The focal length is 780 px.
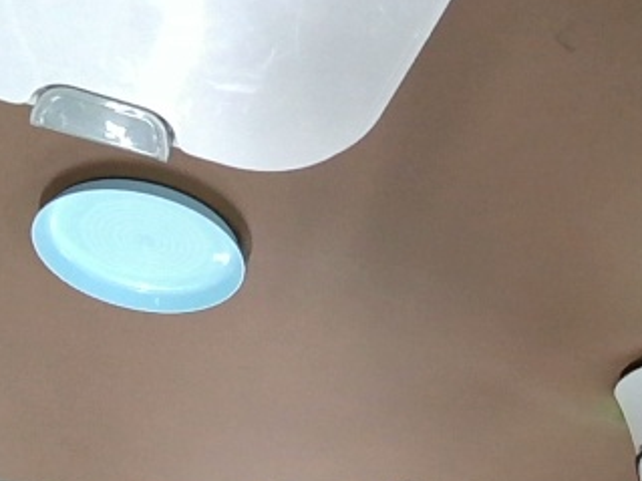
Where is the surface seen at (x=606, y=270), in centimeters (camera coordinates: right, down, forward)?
(26.6, 2.8, 70.8)

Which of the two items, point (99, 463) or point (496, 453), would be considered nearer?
point (496, 453)

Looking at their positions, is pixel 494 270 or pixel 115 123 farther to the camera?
pixel 494 270

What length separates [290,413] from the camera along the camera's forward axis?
3.312 feet

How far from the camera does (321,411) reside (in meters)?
1.004

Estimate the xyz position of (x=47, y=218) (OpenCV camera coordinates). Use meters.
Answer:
(-0.237, -0.018, 0.693)

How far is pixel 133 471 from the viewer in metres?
1.231

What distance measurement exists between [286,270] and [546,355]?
31.5cm

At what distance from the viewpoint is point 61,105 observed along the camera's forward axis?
0.370m

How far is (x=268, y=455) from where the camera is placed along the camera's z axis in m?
1.141

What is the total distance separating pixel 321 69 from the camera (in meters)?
0.345

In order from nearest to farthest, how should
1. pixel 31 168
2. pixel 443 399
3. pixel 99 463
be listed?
pixel 31 168 < pixel 443 399 < pixel 99 463

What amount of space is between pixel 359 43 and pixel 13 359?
74.6 cm

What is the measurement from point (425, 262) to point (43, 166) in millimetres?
339

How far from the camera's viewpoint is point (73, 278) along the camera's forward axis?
2.457ft

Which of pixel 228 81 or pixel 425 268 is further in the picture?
pixel 425 268

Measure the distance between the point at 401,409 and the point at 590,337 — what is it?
27.8cm

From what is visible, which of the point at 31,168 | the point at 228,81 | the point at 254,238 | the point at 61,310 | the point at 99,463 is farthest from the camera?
the point at 99,463

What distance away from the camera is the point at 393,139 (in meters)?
0.596

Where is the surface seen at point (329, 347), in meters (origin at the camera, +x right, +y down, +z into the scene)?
(0.010, 0.119, 0.862)

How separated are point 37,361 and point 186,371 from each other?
0.176 metres

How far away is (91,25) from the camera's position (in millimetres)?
337

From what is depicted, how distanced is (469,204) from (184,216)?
0.801 feet
